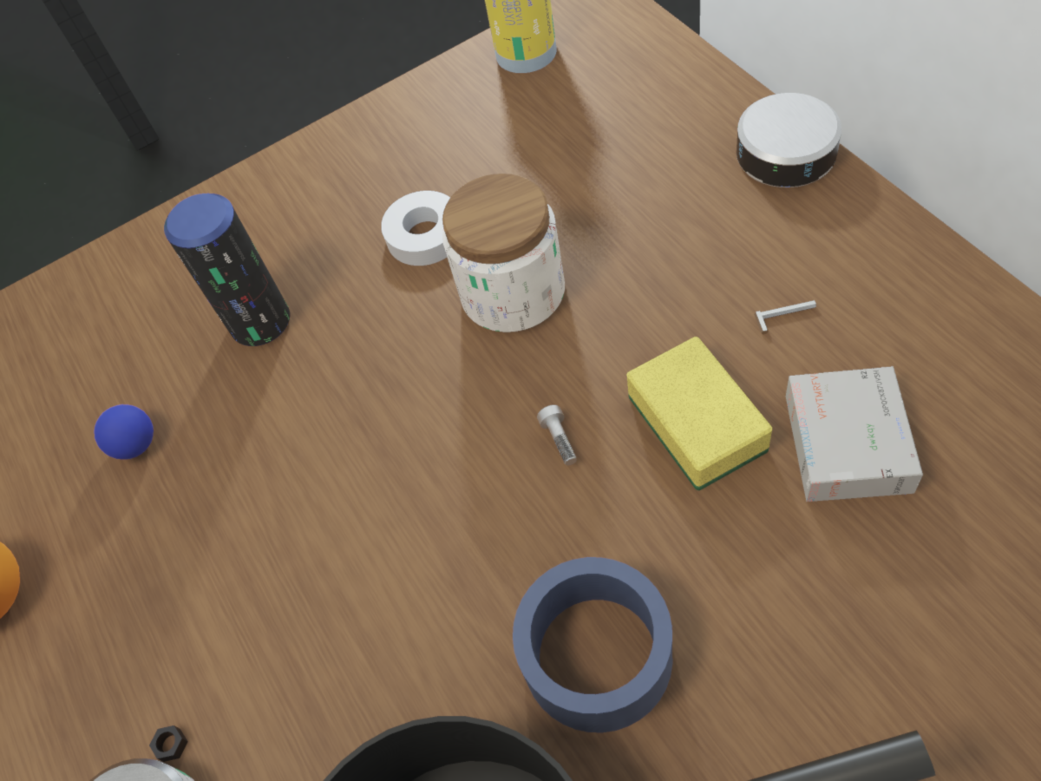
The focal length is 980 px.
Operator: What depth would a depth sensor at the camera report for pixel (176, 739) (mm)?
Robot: 638
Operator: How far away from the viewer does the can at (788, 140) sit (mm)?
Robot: 813
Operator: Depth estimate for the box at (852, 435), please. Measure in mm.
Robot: 668
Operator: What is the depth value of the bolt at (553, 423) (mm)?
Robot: 722
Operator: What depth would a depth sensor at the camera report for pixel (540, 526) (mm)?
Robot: 695
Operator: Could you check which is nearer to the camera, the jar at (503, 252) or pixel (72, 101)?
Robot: jar at (503, 252)
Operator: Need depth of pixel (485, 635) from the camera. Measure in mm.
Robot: 658
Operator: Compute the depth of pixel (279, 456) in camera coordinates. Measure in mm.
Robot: 756
